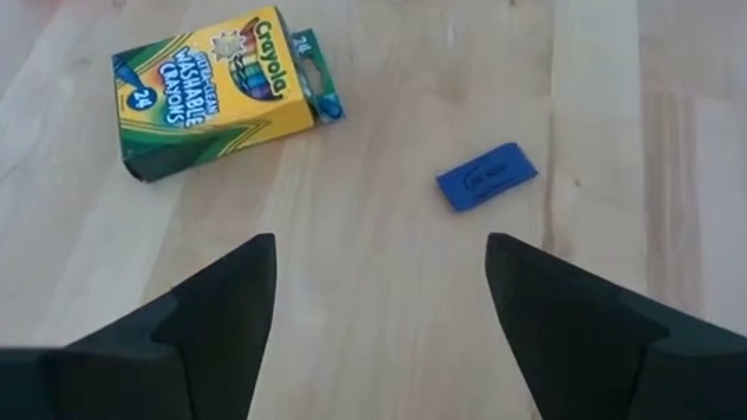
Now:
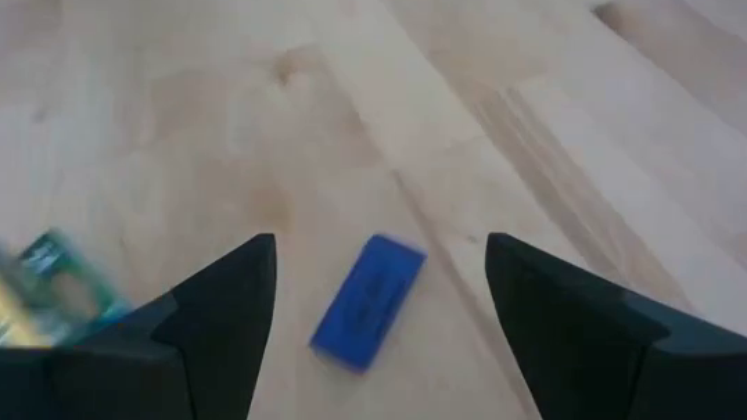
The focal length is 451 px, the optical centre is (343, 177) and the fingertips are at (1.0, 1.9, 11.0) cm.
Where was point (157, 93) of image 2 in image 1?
out of view
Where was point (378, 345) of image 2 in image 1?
[475, 205]
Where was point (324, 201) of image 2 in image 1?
[492, 103]
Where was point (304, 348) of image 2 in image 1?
[429, 181]
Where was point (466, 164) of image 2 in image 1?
[609, 137]
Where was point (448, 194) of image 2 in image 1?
[581, 147]
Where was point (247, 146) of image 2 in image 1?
[459, 38]
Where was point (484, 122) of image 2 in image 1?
[645, 113]
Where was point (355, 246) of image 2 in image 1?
[496, 141]
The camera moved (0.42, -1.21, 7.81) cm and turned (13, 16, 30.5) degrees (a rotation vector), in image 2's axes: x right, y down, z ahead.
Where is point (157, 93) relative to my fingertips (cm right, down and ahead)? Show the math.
In image 1: out of view, so can't triangulate
Depth ≈ 24.0 cm
Right of the camera = (x - centre x) · depth / focal length = (157 - 343) · 24.0 / 451 = -9.9 cm
Down from the camera = (y - centre y) · depth / focal length = (93 - 177) · 24.0 / 451 = -4.5 cm
Offset = (right, down, depth) - fingertips = (-9.9, -4.5, 24.0) - (1.0, 1.9, 11.0) = (-10.9, -6.4, 13.0) cm
Between the fingers? no
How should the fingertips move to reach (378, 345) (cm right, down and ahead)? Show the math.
In image 1: (475, 205)
Lens distortion: small
With the camera's turn undone = (475, 205) rotated by (-13, -16, -30.5) degrees = (375, 265)
Parallax in y = 265 - 345 = -80 px
Pixels from centre = 265 - 177 = 88 px
Depth = (focal length · move down - pixels from centre · move ahead) / parallax = (451 · (-1.21) - 88 · 7.81) / (-80) = (-545.71 - 687.28) / (-80) = -1232.99 / (-80) = 15.4 cm
Right of the camera = (x - centre x) · depth / focal length = (378 - 343) · 15.4 / 451 = 1.2 cm
Down from the camera = (y - centre y) · depth / focal length = (345 - 177) · 15.4 / 451 = 5.7 cm
Offset = (right, down, depth) - fingertips = (1.2, 5.7, 15.4) - (1.0, 1.9, 11.0) = (0.2, 3.8, 4.4) cm
Between the fingers? no
